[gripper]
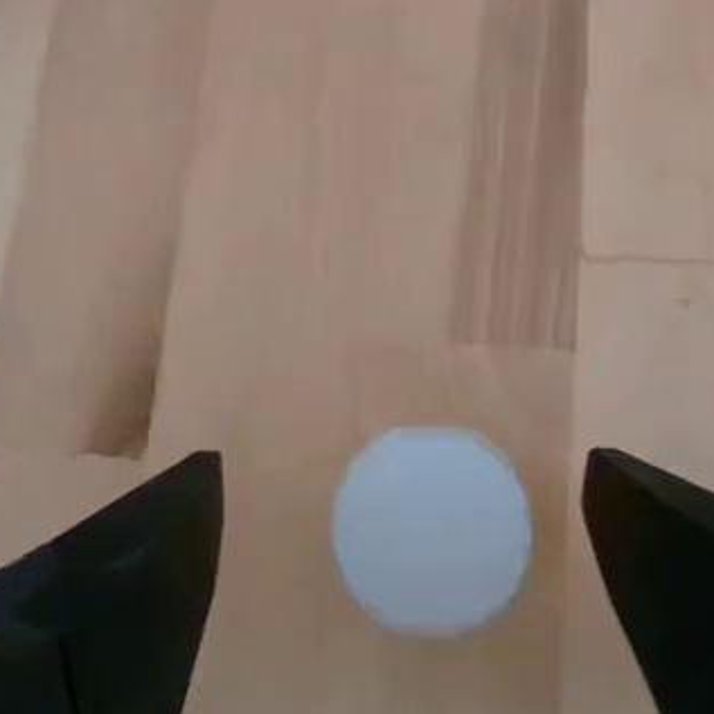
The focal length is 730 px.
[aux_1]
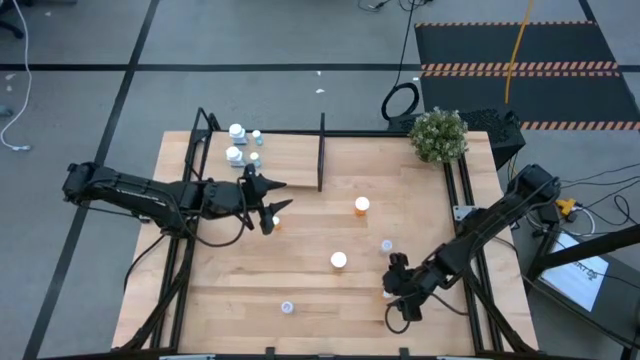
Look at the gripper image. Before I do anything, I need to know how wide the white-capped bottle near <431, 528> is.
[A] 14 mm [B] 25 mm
[B]

